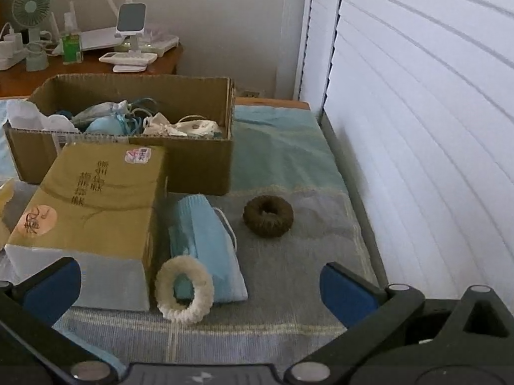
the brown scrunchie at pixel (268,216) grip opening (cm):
4.1
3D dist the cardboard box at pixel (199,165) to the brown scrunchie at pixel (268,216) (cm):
7.7
